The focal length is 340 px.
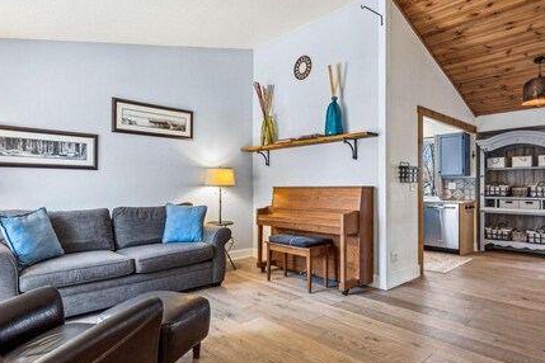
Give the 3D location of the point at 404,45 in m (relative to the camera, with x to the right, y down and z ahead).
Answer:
(1.54, -1.57, 3.91)

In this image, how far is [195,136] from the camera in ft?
15.4

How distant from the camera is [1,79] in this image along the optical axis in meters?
3.46

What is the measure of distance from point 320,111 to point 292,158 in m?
0.73

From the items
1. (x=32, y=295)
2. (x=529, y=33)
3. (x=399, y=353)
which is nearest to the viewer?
(x=32, y=295)

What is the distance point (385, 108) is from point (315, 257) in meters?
1.79

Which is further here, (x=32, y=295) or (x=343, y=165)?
(x=343, y=165)

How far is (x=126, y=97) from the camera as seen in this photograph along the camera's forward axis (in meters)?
4.17

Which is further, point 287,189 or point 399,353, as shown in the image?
point 287,189

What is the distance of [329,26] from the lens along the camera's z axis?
4.11m

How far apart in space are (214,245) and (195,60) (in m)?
2.58

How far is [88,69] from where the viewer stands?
392cm

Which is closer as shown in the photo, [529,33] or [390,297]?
[390,297]

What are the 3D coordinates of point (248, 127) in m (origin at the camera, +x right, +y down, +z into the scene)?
(-0.35, -0.80, 5.18)

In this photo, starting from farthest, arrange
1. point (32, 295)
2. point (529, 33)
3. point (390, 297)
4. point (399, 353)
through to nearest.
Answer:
point (529, 33)
point (390, 297)
point (399, 353)
point (32, 295)

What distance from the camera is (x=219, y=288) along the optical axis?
142 inches

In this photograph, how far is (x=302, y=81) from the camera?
14.5ft

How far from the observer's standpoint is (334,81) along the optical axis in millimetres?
4024

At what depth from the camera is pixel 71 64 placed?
3823 millimetres

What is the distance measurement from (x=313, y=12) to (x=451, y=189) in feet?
13.7

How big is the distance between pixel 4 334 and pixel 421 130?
4.15 m

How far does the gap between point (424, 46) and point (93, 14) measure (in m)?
3.78

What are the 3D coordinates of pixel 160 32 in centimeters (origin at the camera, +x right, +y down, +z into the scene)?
(-125, -168, 398)
